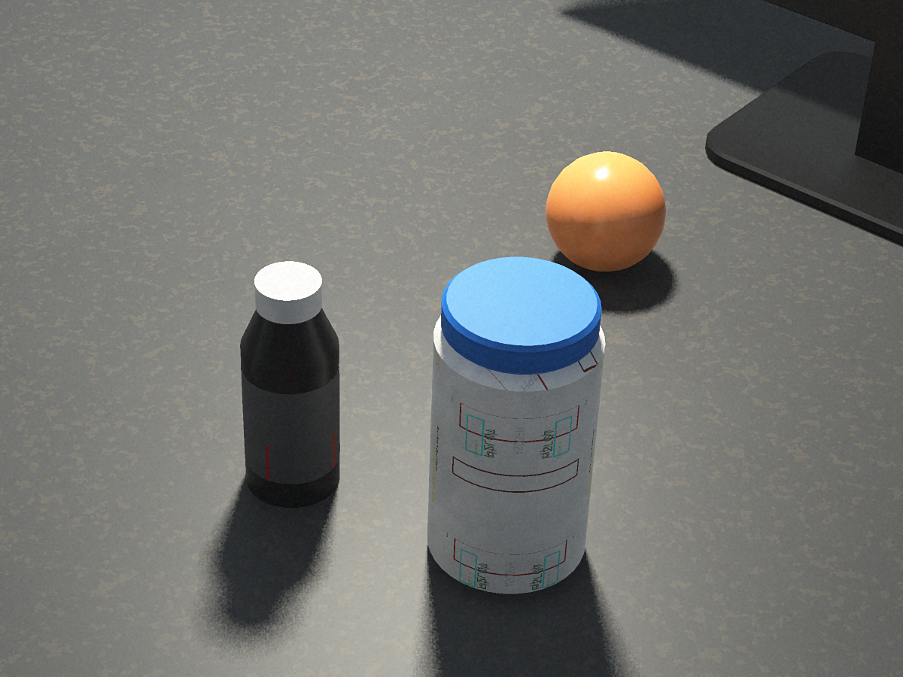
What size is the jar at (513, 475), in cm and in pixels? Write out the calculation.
Real size ≈ 15.1 cm
Edge pixels: (509, 593), (522, 257)
Size in pixels = √((522 - 509)² + (593 - 257)²) = 336 px
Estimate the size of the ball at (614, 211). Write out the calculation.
Real size ≈ 6.5 cm
Edge pixels: (545, 211), (665, 211)
Size in pixels = 665 - 545 = 120 px
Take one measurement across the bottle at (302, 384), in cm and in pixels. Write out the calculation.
Real size ≈ 4.4 cm
Edge pixels: (242, 385), (339, 384)
Size in pixels = √((339 - 242)² + (385 - 384)²) = 97 px
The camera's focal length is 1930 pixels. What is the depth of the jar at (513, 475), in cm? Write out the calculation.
Depth = focal length · real size / size in pixels = 1930 · 15.1 / 336 = 86.7 cm
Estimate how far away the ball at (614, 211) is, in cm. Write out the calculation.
Depth = focal length · real size / size in pixels = 1930 · 6.5 / 120 = 104.5 cm
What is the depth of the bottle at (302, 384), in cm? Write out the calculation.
Depth = focal length · real size / size in pixels = 1930 · 4.4 / 97 = 87.5 cm
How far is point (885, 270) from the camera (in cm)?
108.2
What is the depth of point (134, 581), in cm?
86.7
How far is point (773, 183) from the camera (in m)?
1.141
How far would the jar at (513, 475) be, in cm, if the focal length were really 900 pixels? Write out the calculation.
Depth = focal length · real size / size in pixels = 900 · 15.1 / 336 = 40.4 cm
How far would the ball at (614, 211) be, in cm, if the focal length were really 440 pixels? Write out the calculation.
Depth = focal length · real size / size in pixels = 440 · 6.5 / 120 = 23.8 cm
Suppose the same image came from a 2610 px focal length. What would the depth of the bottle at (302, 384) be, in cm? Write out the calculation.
Depth = focal length · real size / size in pixels = 2610 · 4.4 / 97 = 118.4 cm
